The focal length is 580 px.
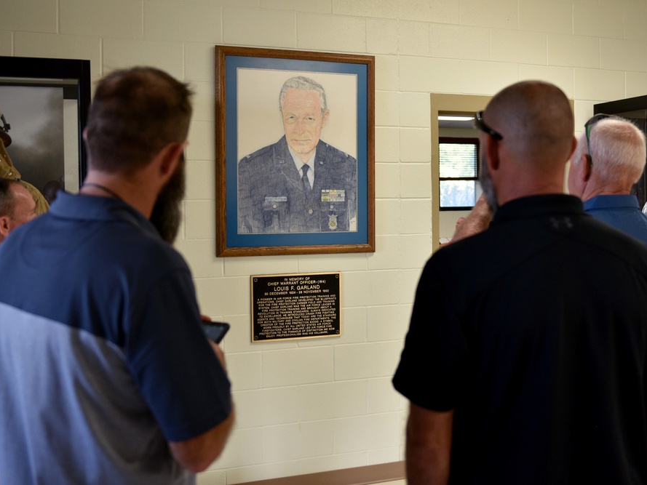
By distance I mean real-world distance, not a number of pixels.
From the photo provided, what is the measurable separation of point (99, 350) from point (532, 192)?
3.11 ft

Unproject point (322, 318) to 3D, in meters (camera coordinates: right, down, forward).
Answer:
(0.00, 0.44, 3.41)

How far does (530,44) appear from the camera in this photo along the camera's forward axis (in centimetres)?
372

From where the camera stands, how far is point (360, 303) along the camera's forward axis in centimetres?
348

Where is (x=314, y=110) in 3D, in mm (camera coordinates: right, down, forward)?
(-50, -766, 3368)

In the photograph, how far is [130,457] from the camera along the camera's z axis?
1.16 m

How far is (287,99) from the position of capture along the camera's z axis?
332 centimetres

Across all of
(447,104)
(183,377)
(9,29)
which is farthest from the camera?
(447,104)

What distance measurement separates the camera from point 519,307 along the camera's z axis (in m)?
1.19

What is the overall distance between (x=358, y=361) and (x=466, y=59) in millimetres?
1988

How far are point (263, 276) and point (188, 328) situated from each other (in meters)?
2.21

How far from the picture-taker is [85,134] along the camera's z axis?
4.02 ft

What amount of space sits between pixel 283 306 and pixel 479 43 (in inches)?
80.3

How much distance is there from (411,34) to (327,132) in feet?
2.65

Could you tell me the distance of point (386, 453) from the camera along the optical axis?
11.6 ft

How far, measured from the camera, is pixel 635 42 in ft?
12.9

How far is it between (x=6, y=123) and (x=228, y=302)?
1.44 meters

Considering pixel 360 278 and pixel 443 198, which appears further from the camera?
pixel 443 198

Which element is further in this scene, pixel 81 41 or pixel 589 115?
pixel 589 115

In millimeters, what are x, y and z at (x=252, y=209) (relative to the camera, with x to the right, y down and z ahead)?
(-400, -188, 3284)

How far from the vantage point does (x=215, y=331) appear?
135cm

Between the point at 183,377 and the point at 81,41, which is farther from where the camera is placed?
the point at 81,41

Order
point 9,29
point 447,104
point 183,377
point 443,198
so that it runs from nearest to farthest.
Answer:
point 183,377 < point 9,29 < point 447,104 < point 443,198
